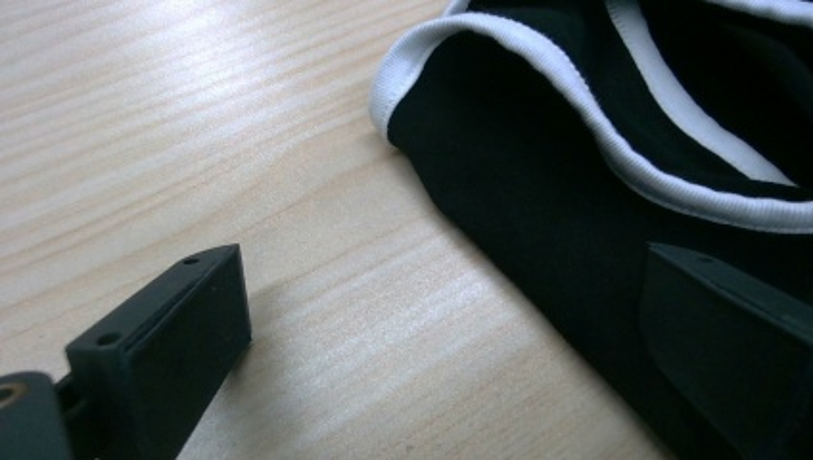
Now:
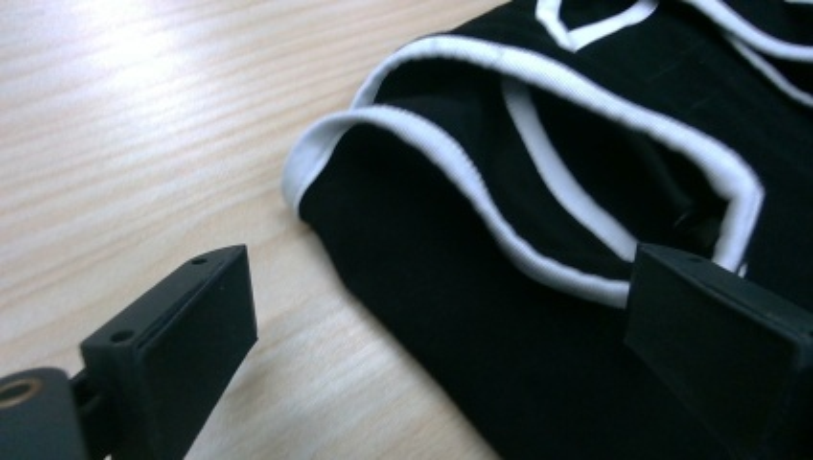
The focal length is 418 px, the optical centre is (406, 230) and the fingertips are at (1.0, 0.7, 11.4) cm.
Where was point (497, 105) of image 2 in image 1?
[600, 20]
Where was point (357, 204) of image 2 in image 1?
[451, 125]
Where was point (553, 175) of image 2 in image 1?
[666, 95]
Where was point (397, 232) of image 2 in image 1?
[496, 155]
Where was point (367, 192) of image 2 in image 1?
[461, 114]
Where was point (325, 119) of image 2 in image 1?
[418, 28]
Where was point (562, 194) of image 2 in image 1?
[678, 114]
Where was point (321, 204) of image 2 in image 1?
[411, 123]
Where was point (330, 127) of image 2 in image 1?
[424, 37]
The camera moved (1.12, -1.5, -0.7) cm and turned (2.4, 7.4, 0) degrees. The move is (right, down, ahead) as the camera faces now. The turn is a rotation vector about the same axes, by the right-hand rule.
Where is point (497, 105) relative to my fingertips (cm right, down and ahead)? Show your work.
In image 1: (600, 20)
Lens distortion: small
Without the rotation = (600, 20) rotated by (-2.4, -7.4, 0) degrees = (535, 51)
Parallax in y = 51 - 105 = -54 px
Pixels from centre = 51 - 230 = -179 px
Depth = (focal length · move down - pixels from centre · move ahead) / parallax = (418 · (-1.5) - (-179) · (-0.7)) / (-54) = (-627 - 125.3) / (-54) = -752.3 / (-54) = 13.9 cm
Right of the camera = (x - centre x) · depth / focal length = (497 - 406) · 13.9 / 418 = 3.0 cm
Down from the camera = (y - centre y) · depth / focal length = (105 - 230) · 13.9 / 418 = -4.2 cm
From the fingertips = (right, down, depth) - fingertips = (3.0, -4.2, 13.9) - (1.0, 0.7, 11.4) = (2.0, -4.9, 2.5) cm
Between the fingers? no
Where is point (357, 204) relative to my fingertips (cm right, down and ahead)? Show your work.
In image 1: (451, 125)
Lens distortion: small
Without the rotation = (451, 125) rotated by (-2.4, -7.4, 0) degrees = (397, 144)
Parallax in y = 144 - 204 = -60 px
Pixels from centre = 144 - 230 = -86 px
Depth = (focal length · move down - pixels from centre · move ahead) / parallax = (418 · (-1.5) - (-86) · (-0.7)) / (-60) = (-627 - 60.2) / (-60) = -687.2 / (-60) = 11.5 cm
Right of the camera = (x - centre x) · depth / focal length = (357 - 406) · 11.5 / 418 = -1.3 cm
Down from the camera = (y - centre y) · depth / focal length = (204 - 230) · 11.5 / 418 = -0.7 cm
From the fingertips = (right, down, depth) - fingertips = (-1.3, -0.7, 11.5) - (1.0, 0.7, 11.4) = (-2.3, -1.4, 0.1) cm
Between the fingers? maybe
